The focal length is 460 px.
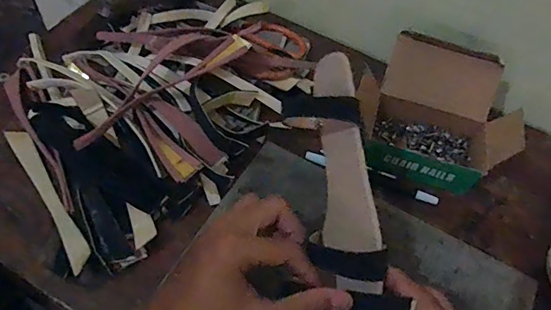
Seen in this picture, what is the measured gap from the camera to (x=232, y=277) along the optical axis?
307mm

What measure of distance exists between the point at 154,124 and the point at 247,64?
0.14 metres

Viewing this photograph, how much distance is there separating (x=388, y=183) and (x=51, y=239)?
344 mm

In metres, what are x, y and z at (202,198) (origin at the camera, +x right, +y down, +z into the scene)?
(-0.074, 0.043, 0.461)

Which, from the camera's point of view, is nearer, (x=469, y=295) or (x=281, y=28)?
(x=469, y=295)

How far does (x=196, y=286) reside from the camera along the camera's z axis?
0.992 feet

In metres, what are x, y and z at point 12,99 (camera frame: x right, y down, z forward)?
(-0.293, -0.062, 0.500)

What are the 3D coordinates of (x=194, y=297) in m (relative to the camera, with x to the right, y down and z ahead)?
(-0.053, 0.093, 0.301)

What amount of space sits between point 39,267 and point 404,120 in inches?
16.18

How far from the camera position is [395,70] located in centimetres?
50.6

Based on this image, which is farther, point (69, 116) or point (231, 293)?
point (69, 116)

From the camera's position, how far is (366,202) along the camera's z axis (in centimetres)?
33.4

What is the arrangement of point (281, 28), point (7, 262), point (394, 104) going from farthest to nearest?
point (281, 28) > point (394, 104) > point (7, 262)

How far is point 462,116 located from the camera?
1.677 feet

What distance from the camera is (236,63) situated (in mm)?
522

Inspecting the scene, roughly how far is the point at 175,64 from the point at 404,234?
0.30 m

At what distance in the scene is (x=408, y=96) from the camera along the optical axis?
20.22 inches

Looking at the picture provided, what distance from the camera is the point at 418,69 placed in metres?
0.50

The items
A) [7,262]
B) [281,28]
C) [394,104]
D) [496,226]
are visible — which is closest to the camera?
[7,262]

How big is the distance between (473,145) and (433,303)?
0.863ft

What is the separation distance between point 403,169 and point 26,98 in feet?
1.37

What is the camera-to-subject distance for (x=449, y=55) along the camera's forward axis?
0.49 m

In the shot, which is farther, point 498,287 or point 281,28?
point 281,28
